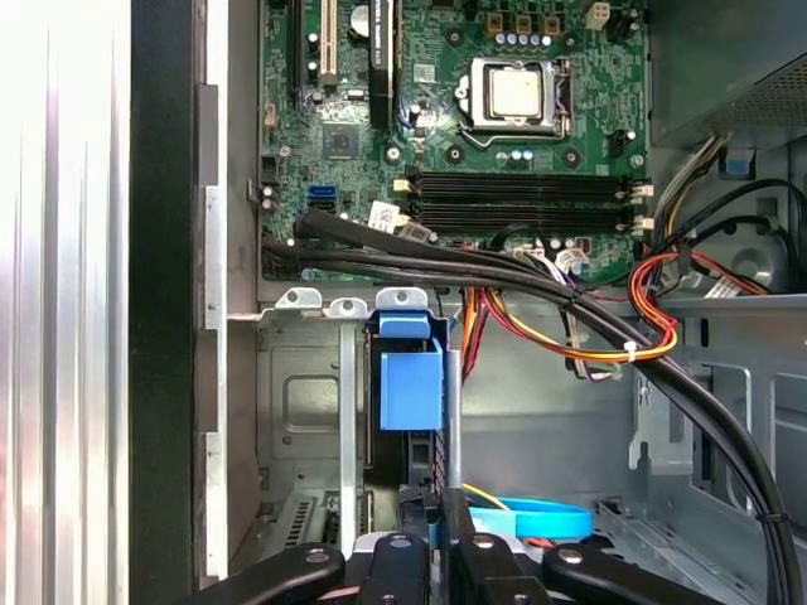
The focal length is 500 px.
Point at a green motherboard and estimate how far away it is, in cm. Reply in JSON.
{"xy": [320, 139], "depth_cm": 30.6}
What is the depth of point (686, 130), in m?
0.304
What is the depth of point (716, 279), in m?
0.286
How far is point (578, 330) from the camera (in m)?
0.265
